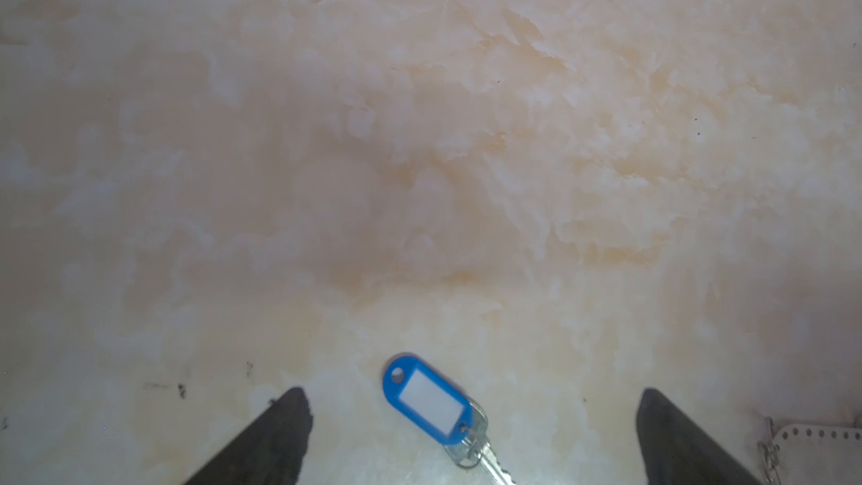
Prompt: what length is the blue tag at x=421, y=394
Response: 49 millimeters

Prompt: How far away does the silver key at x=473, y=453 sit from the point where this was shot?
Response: 175 millimeters

